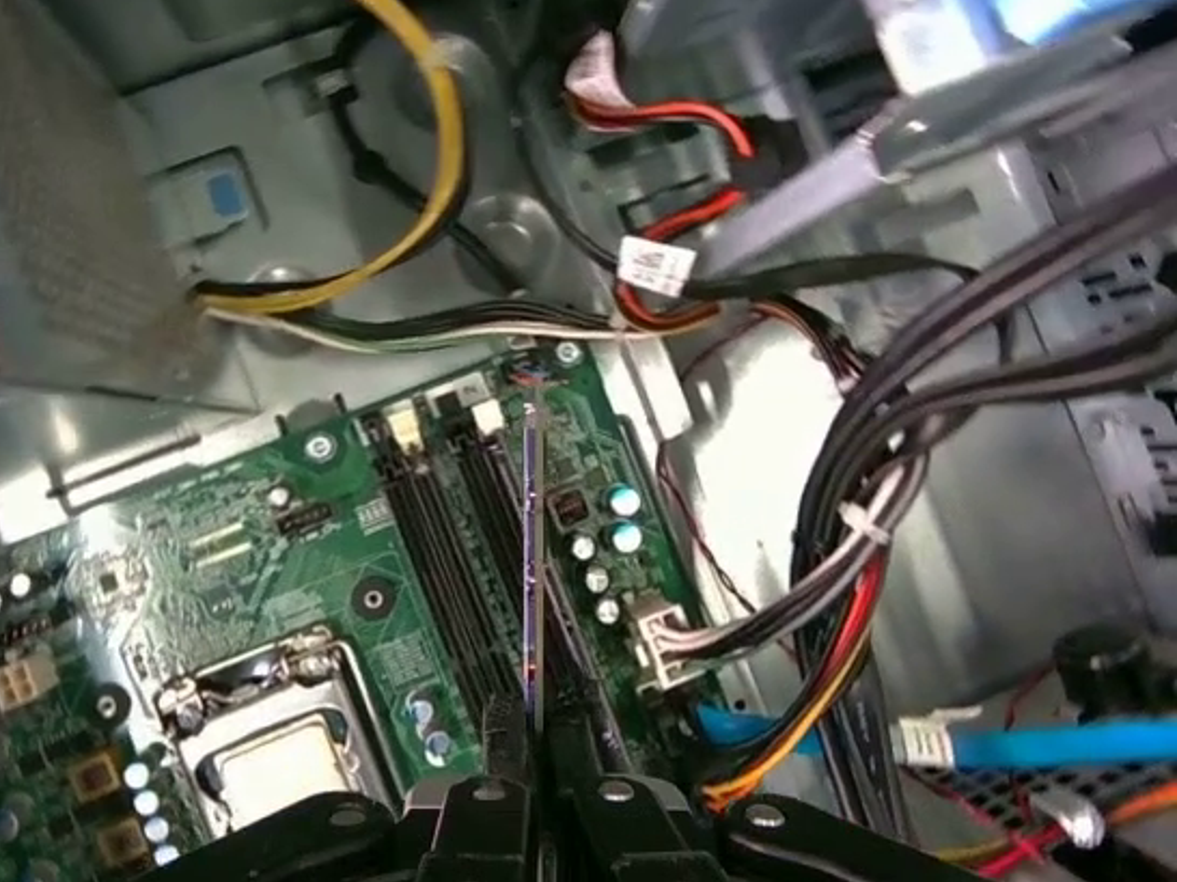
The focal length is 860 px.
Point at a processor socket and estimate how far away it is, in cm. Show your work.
Pixel: (274, 729)
Opposite edges: (190, 775), (369, 712)
Size in pixels = √((369 − 190)² + (775 − 712)²) = 190 px
Actual size ≈ 4.9 cm
Distance = focal length × actual size ÷ size in pixels = 860 × 4.9 ÷ 190 = 22.2 cm
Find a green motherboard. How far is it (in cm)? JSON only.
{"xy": [1, 732], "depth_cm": 22.3}
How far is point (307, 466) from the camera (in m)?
0.233
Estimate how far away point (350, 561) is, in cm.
23.2
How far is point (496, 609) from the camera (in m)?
0.230
